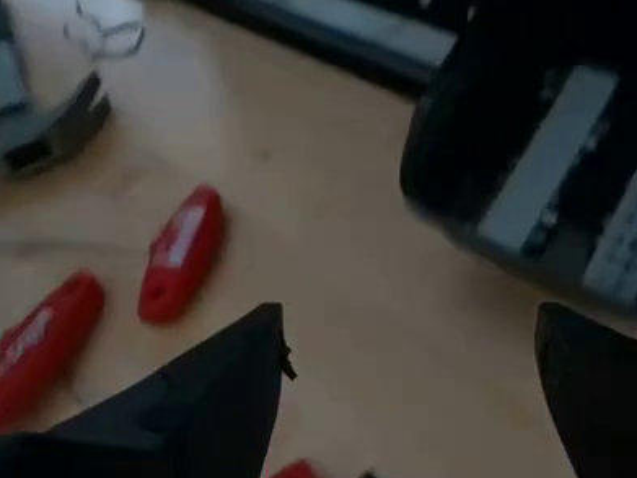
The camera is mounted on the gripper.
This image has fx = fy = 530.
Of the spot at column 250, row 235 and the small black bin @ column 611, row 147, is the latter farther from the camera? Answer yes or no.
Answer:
No.
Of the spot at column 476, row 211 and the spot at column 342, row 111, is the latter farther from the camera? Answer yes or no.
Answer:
Yes.
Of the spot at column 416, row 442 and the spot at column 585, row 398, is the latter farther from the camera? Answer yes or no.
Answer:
No.
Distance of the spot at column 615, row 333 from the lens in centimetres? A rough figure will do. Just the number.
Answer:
8
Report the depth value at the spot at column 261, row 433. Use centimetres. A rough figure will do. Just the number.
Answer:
9
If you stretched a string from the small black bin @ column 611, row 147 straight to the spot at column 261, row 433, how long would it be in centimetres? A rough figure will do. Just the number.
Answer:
16
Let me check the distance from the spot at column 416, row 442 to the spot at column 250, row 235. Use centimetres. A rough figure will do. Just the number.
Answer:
13
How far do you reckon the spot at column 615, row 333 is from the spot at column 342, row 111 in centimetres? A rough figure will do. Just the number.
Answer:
26
